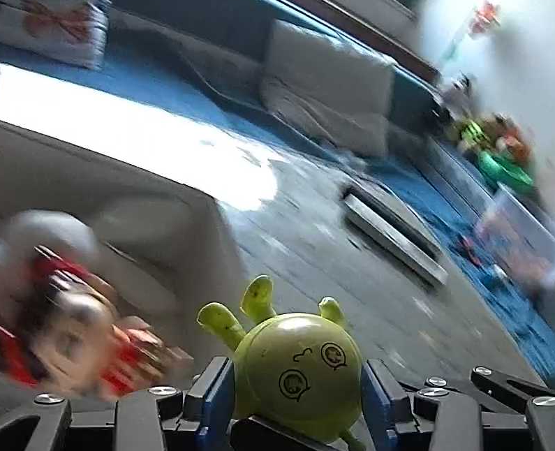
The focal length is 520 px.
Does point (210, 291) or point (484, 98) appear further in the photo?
point (484, 98)

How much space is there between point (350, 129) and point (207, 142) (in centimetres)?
151.5

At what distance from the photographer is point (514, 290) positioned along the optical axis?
177.7 centimetres

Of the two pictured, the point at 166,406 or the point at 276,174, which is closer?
the point at 166,406

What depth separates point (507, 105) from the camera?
2.332 meters

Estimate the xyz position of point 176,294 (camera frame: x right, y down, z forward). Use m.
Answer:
(-0.071, 0.048, 0.359)

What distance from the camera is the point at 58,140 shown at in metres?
0.314

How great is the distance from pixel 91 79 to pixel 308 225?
3.419 ft

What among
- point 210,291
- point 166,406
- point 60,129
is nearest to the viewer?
point 166,406

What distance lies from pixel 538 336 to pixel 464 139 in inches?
42.96

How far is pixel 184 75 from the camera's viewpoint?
175.2 centimetres

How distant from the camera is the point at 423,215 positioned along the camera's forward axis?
6.233 feet

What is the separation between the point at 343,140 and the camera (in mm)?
2025

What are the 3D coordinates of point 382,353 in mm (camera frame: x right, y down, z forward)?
(94, 115, 453)

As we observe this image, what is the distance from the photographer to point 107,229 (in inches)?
12.19

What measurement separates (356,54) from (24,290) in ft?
6.511

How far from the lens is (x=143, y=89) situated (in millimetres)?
1480

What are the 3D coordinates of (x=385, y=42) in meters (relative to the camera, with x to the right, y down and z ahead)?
(0.570, -0.991, 2.639)

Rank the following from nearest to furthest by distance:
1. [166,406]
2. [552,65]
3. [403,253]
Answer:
1. [166,406]
2. [403,253]
3. [552,65]

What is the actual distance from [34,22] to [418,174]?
171.6 cm

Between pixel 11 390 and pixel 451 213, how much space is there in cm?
209.2

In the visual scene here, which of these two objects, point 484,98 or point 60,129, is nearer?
point 60,129

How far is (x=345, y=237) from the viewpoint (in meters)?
0.604
